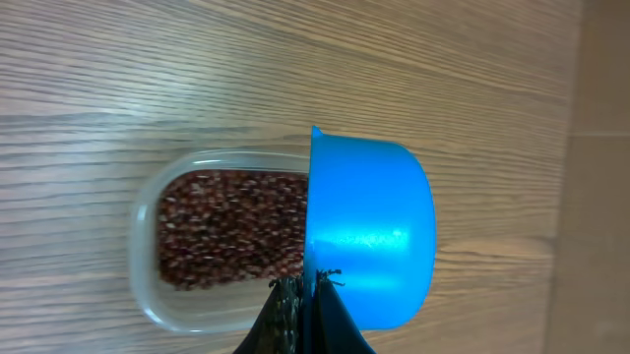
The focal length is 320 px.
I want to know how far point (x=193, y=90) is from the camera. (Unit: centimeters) 25.4 cm
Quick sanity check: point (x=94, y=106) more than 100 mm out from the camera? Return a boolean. True
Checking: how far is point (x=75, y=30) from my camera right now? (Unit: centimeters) 21.9 cm
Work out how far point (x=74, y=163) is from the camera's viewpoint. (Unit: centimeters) 22.5 cm
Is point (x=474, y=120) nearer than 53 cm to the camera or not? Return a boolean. True
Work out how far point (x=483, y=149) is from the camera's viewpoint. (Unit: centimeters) 40.9 cm
